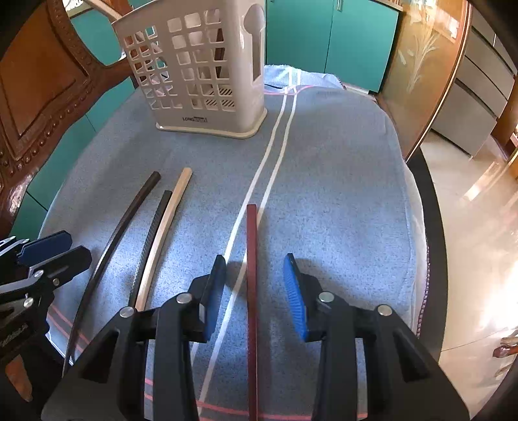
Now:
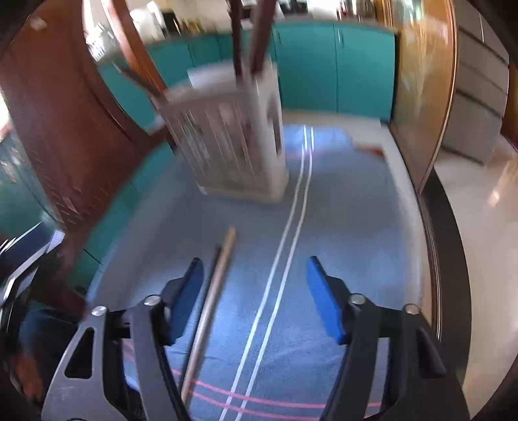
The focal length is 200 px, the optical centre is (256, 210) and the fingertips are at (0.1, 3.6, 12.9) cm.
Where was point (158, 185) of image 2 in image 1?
[111, 125]
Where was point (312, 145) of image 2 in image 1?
[298, 81]
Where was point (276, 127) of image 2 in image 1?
[256, 53]
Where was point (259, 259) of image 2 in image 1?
[221, 206]
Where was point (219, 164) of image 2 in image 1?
[179, 92]
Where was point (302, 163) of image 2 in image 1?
[284, 100]
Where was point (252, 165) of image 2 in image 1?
[220, 92]
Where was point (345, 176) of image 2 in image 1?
[336, 120]
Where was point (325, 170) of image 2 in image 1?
[312, 110]
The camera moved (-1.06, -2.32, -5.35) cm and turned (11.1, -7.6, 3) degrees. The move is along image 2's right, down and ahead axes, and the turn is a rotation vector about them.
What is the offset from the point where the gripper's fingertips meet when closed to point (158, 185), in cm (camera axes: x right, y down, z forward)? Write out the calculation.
Match in image 1: (111, 125)
Lens distortion: too large to triangulate
Estimated depth ≈ 30.1 cm
Right of the camera ≈ -16.1 cm
Down from the camera ≈ -4.1 cm
From the fingertips = (right, down, depth) − fingertips = (-16.1, -4.1, 30.1) − (0.1, 3.6, 12.9) = (-16.2, -7.7, 17.2) cm
Would closing now pinch that exact spot? no
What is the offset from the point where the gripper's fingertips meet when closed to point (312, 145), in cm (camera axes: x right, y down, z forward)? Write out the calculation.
Match in image 1: (298, 81)
Lens distortion: too large to triangulate
Estimated depth ≈ 31.0 cm
Right of the camera ≈ 9.4 cm
Down from the camera ≈ -10.7 cm
From the fingertips = (right, down, depth) − fingertips = (9.4, -10.7, 31.0) − (0.1, 3.6, 12.9) = (9.3, -14.3, 18.1) cm
Would closing now pinch that exact spot? no
